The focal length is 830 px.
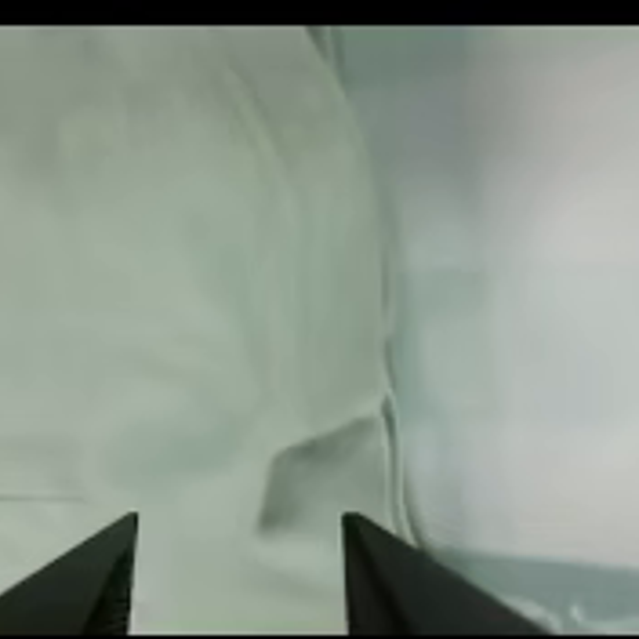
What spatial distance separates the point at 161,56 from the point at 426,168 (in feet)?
0.22

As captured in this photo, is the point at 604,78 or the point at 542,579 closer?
the point at 604,78

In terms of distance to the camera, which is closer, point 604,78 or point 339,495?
point 604,78

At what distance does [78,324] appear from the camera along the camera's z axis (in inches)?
9.64

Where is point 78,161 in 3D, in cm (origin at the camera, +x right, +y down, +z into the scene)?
(-6.4, -4.2, 21.7)

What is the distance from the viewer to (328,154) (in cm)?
19.3

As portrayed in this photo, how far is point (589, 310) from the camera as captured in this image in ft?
0.62

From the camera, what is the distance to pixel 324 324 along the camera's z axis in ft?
0.70

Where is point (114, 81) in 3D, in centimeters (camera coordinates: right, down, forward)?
(-5.0, -5.8, 20.2)

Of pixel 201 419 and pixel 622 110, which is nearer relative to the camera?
pixel 622 110

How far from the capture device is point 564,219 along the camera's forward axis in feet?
0.60

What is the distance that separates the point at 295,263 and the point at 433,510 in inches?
3.16

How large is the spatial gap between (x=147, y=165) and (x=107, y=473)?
110mm

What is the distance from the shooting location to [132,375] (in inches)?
9.59

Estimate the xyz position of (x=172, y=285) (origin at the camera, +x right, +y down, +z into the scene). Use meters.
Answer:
(-0.040, -0.010, 0.225)

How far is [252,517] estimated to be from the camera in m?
0.25

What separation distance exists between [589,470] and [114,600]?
118 millimetres

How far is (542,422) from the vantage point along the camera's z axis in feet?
0.68

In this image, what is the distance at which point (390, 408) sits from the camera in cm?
21.9

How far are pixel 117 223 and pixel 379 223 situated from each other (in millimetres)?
73

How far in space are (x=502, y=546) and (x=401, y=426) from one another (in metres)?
0.04
